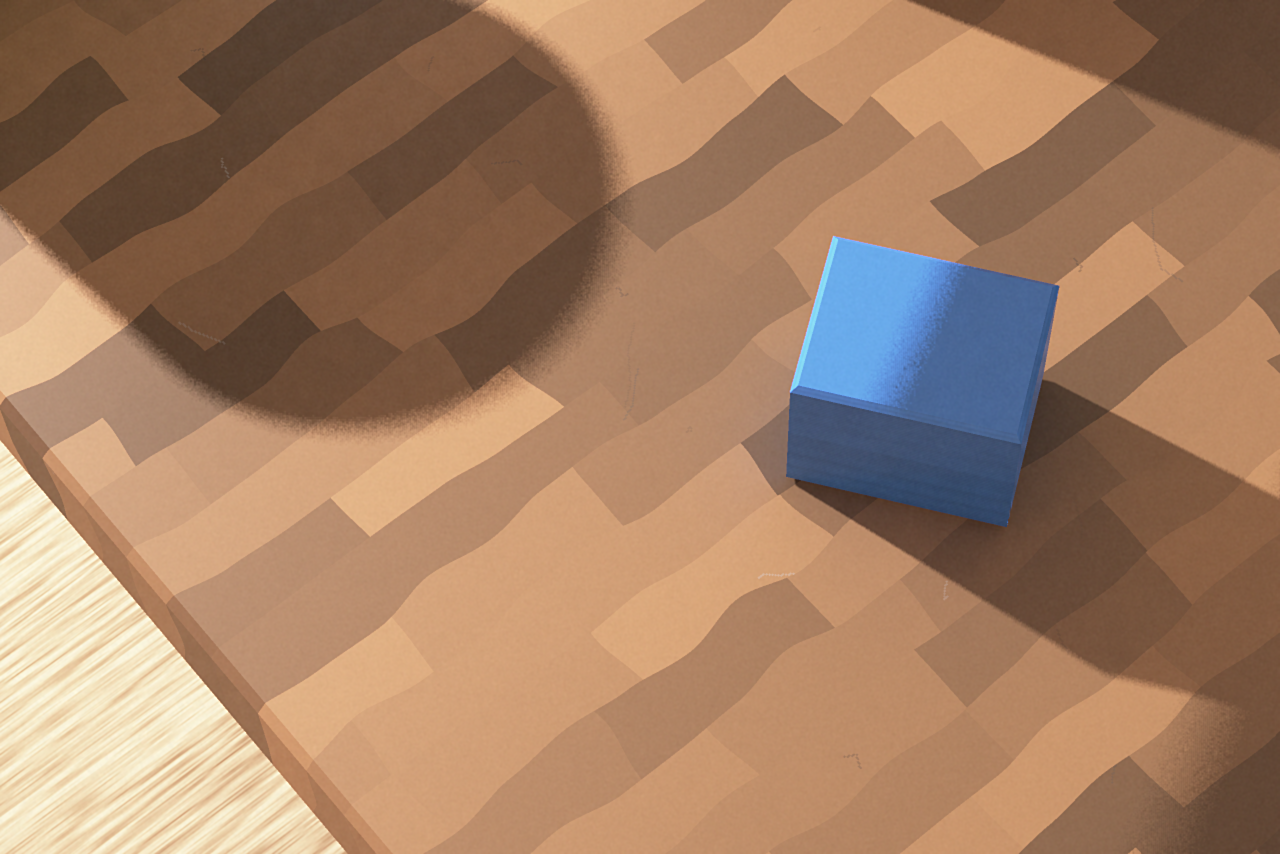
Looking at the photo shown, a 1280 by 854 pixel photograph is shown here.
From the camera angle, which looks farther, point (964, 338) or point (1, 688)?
point (1, 688)

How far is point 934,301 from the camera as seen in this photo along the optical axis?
0.650m

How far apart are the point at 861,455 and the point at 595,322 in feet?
0.217

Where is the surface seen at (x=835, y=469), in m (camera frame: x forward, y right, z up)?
(0.666, 0.037, -0.008)

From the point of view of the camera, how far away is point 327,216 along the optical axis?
70.4 centimetres

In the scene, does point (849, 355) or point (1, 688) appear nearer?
point (849, 355)

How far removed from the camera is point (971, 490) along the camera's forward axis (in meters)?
0.659

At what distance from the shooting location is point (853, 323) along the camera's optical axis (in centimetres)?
64.9

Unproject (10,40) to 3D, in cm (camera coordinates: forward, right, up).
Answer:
(72.5, -13.1, 8.0)

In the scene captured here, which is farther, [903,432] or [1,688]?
[1,688]

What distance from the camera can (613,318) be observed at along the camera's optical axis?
2.272 ft

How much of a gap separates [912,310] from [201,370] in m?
0.143

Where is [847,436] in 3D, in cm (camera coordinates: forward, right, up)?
(65.3, 3.9, -0.2)

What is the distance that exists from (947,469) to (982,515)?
0.018m

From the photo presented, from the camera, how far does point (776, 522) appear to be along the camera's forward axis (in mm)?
671

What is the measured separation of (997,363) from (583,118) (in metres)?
0.116

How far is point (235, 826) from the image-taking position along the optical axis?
1.306m

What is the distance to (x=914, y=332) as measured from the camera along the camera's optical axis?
64.7 cm

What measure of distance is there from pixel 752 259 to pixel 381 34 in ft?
0.307

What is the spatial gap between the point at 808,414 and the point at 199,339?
127mm

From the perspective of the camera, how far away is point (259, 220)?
2.310ft
